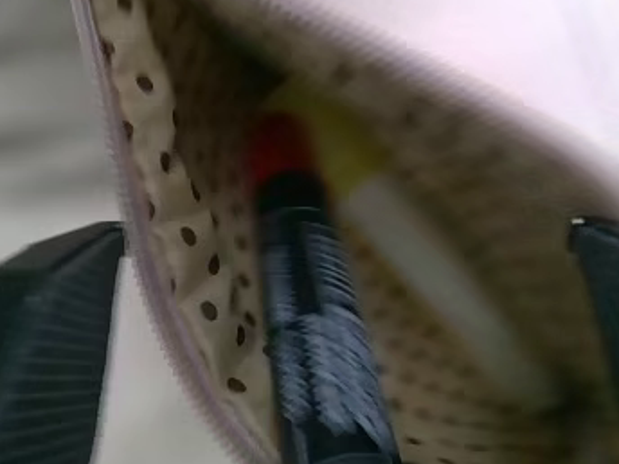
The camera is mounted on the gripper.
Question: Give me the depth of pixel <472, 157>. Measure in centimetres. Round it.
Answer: Approximately 12 centimetres.

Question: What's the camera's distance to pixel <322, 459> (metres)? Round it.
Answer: Approximately 0.10 metres.

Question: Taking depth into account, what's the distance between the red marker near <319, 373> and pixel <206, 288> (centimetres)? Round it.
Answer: Approximately 3 centimetres.

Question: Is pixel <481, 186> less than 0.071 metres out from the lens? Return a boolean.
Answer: False

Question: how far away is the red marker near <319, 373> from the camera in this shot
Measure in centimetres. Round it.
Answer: Approximately 11 centimetres.

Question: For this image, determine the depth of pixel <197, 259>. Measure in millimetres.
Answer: Approximately 131 millimetres.

